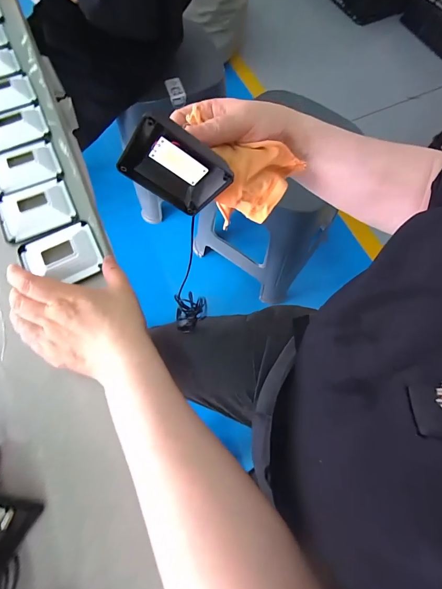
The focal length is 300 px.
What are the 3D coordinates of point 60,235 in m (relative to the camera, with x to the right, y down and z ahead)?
(-0.176, -0.066, 0.319)

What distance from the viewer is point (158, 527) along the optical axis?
19.9 cm

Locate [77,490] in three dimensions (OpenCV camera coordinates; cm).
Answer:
(-11.9, 16.0, 26.1)

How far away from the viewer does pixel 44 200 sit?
324mm

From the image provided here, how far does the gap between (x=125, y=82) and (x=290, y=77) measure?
62.01 inches

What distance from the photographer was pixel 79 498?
25.9cm

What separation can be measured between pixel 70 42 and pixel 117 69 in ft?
0.365

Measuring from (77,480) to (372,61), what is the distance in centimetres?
245.2

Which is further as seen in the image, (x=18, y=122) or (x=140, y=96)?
(x=140, y=96)

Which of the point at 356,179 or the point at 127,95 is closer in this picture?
the point at 356,179

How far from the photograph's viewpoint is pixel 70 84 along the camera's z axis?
66.4cm

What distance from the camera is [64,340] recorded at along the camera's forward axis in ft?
0.846

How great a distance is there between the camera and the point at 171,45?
26.73 inches

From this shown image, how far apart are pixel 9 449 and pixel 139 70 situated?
82.4cm

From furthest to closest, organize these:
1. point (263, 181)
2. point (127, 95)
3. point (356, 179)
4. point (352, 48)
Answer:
point (352, 48)
point (127, 95)
point (356, 179)
point (263, 181)

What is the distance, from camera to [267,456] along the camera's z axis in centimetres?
35.6

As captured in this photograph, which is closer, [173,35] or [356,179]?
[356,179]

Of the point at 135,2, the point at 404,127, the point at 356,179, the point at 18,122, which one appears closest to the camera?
the point at 356,179

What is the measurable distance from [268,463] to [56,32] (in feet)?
2.858

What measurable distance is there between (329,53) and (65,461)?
235.9 centimetres

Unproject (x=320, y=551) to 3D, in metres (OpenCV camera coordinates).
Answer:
(0.057, 0.147, 0.190)

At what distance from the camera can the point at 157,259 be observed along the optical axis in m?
1.019

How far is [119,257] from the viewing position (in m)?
0.964
